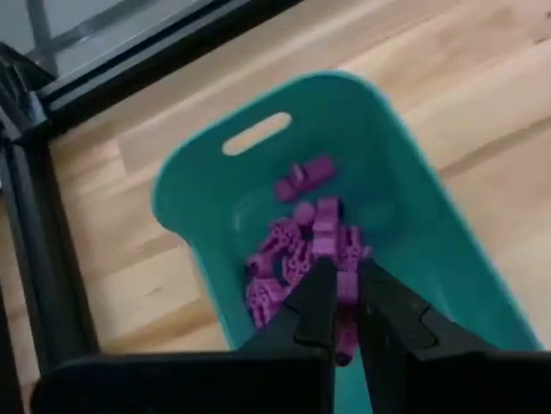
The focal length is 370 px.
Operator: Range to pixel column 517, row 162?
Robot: Around 6.9 inches.
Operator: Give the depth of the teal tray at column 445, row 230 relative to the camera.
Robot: Around 5.4 inches.
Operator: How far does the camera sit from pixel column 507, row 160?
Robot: Around 6.9 inches.
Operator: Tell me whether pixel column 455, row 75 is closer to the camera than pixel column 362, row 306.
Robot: No.
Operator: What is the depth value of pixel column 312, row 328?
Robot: Around 2.6 inches.
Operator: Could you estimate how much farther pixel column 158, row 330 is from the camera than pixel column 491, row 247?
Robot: Around 1.6 inches.
